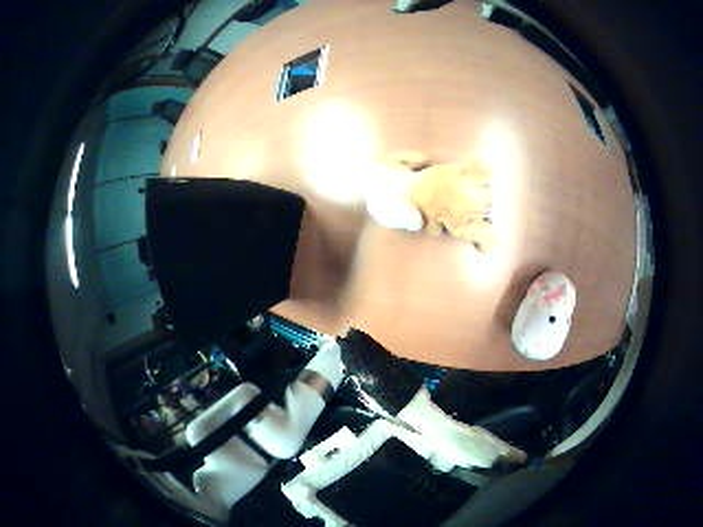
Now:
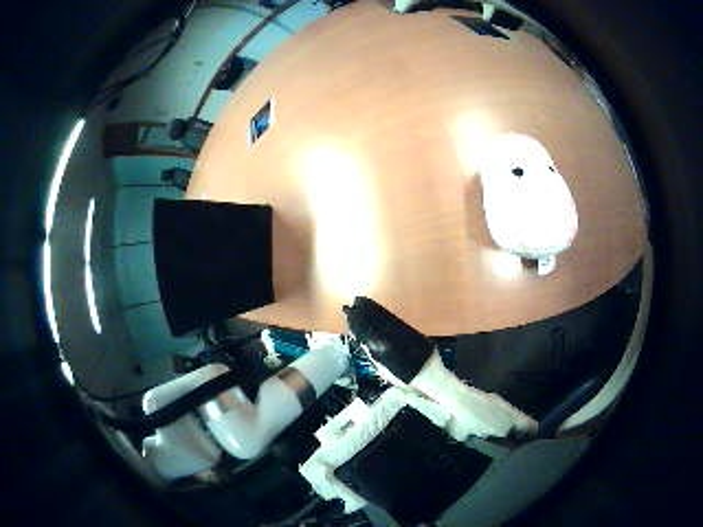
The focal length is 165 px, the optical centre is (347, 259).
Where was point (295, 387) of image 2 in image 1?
[317, 388]
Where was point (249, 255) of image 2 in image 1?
[271, 256]
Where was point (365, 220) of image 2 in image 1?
[421, 269]
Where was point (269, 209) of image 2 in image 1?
[302, 203]
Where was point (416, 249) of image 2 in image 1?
[452, 308]
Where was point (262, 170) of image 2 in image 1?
[294, 140]
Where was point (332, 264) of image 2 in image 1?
[370, 291]
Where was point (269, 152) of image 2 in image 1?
[309, 120]
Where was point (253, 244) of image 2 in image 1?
[277, 243]
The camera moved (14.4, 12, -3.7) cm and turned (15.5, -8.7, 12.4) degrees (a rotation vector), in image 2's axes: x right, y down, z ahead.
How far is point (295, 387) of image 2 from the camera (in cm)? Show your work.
Match in image 1: (317, 388)
Lens distortion: too large to triangulate
Depth ≈ 25.3 cm
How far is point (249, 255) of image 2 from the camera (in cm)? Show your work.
Match in image 1: (271, 256)
Lens distortion: too large to triangulate
Depth ≈ 36.9 cm
